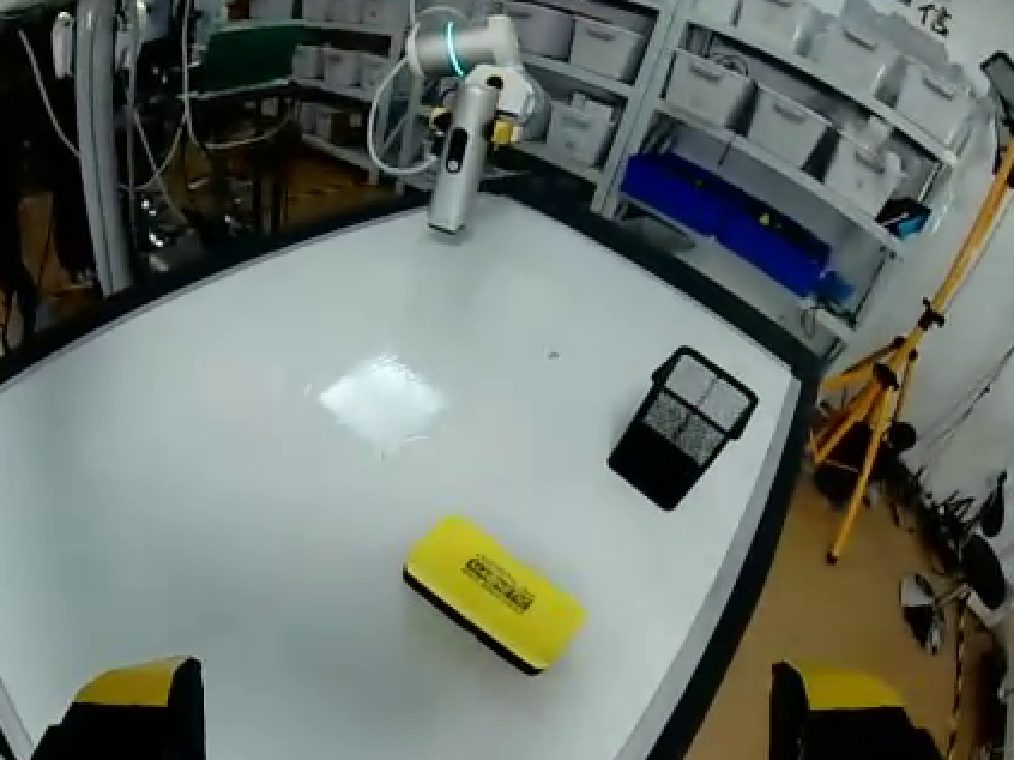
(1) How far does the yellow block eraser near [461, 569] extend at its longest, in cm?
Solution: 10.5
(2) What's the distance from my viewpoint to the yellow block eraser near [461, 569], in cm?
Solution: 29.6
